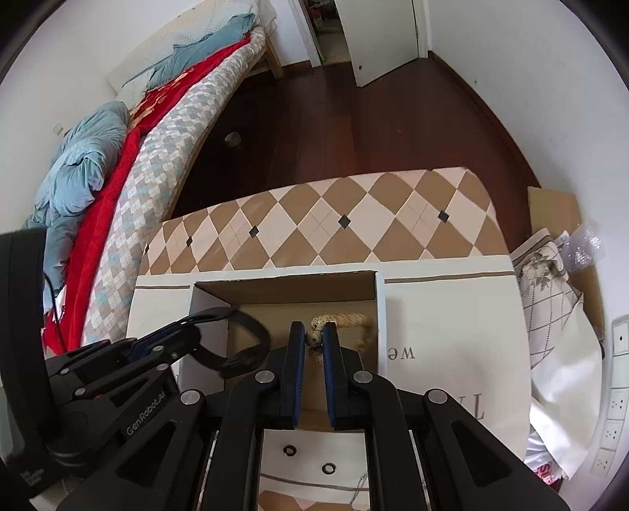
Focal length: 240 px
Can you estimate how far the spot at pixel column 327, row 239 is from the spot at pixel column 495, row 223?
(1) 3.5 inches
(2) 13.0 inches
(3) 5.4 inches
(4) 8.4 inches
(4)
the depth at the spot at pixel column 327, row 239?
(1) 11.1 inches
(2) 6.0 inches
(1)
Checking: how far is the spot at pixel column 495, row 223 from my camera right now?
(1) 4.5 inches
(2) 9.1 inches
(2)
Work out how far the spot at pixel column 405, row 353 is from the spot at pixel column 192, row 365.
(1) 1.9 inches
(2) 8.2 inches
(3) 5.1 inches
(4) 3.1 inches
(2)
